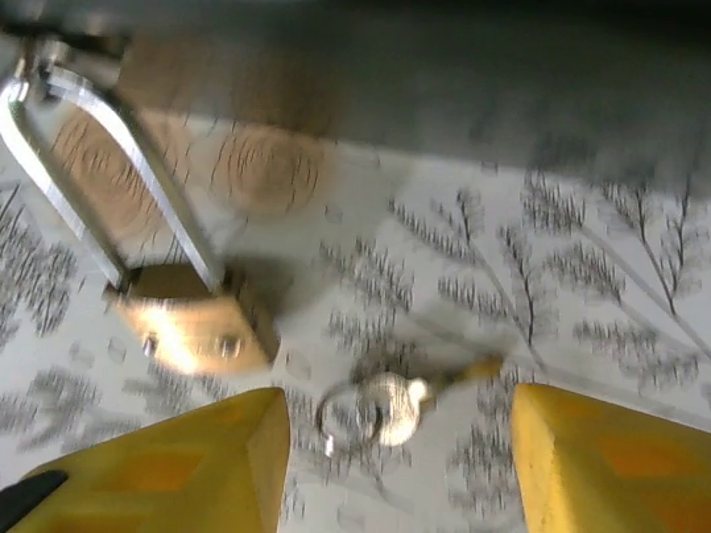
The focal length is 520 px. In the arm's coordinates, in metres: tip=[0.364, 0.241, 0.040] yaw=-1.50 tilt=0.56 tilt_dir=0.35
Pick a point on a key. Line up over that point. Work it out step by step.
Key: at (395, 407)
Where the gripper would land: (417, 382)
Error right in the image ≈ -0.005 m
Error up in the image ≈ -0.006 m
Image right, in the arm's axes = (cos(yaw), sin(yaw)) = (cos(-1.50), sin(-1.50)) = (0.071, -0.997)
Image up, in the arm's axes = (-sin(yaw), cos(yaw)) = (0.997, 0.071)
Move = error right × image right + error up × image up = -0.005 × (0.071, -0.997) + (-0.006) × (0.997, 0.071) = (-0.006, 0.005) m
Goal = tip + move = (0.364, 0.241) + (-0.006, 0.005) = (0.358, 0.246) m
Distance to move = √((-0.006)² + 0.005²) = 0.008 m
Lined up to begin with (within 0.02 m)? 0.008 < 0.02, so yes
